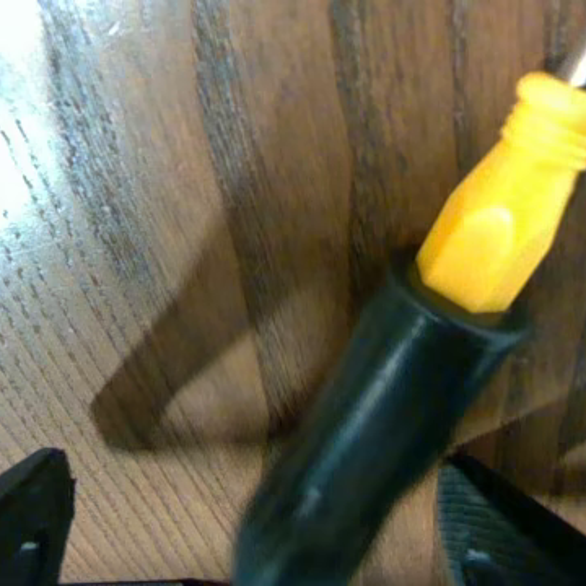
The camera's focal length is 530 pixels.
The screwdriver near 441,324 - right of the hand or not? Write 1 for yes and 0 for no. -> 1
